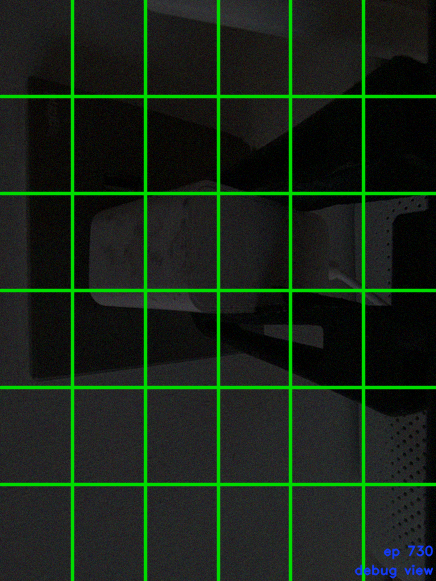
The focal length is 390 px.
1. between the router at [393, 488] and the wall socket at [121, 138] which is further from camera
That would be the router.
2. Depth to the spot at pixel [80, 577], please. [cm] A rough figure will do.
13 cm, roughly.
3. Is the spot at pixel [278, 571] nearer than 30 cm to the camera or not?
yep
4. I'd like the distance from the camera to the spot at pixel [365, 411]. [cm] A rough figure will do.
Approximately 20 cm.
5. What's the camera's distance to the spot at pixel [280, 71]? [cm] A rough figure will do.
Roughly 18 cm from the viewpoint.
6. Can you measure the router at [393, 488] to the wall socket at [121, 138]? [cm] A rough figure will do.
Roughly 19 cm in a straight line.
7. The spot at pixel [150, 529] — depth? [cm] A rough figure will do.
It's 14 cm away.
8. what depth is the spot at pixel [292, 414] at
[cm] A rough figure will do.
Maybe 18 cm.
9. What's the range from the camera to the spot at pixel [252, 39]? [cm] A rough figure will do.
The spot at pixel [252, 39] sits about 18 cm away.
